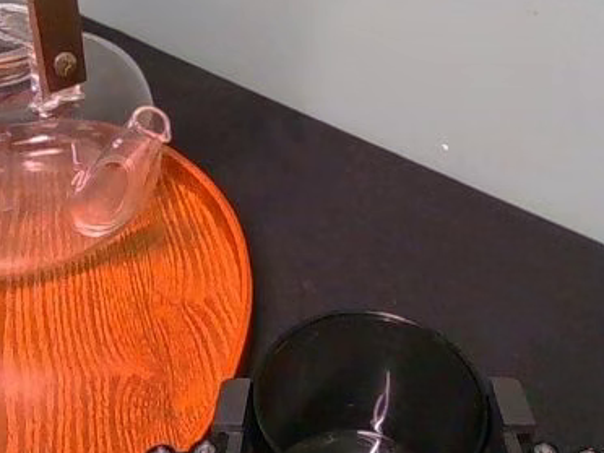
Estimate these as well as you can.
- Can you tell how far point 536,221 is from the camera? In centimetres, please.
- Its depth is about 35.3 cm.
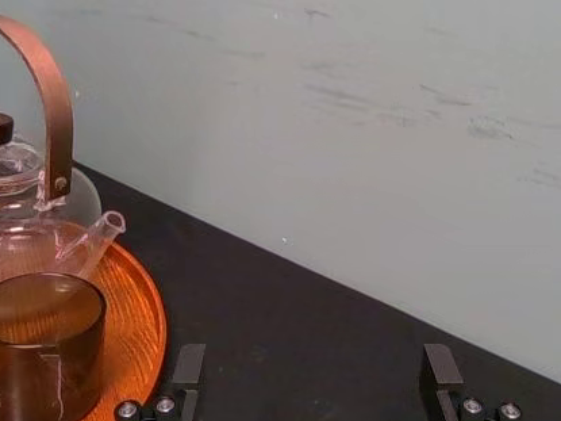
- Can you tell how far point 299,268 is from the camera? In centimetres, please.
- Its depth is about 49.6 cm.
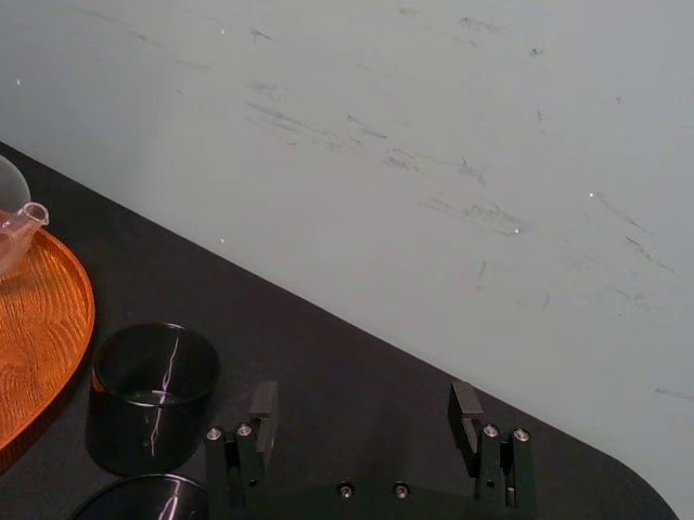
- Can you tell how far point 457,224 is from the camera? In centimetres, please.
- Its depth is about 38.4 cm.
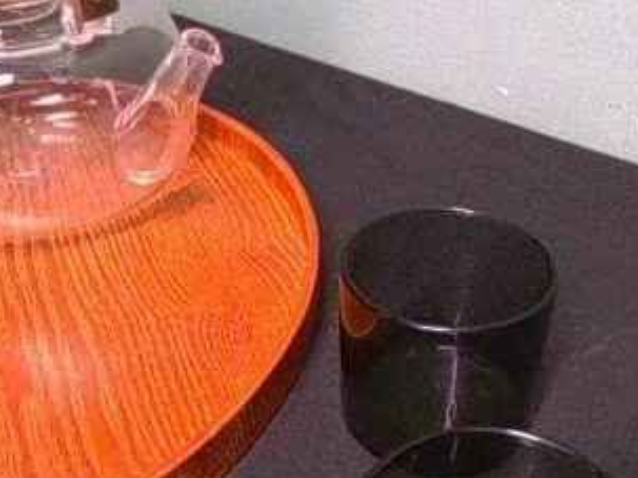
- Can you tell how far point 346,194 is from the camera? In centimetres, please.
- Its depth is about 39.8 cm.
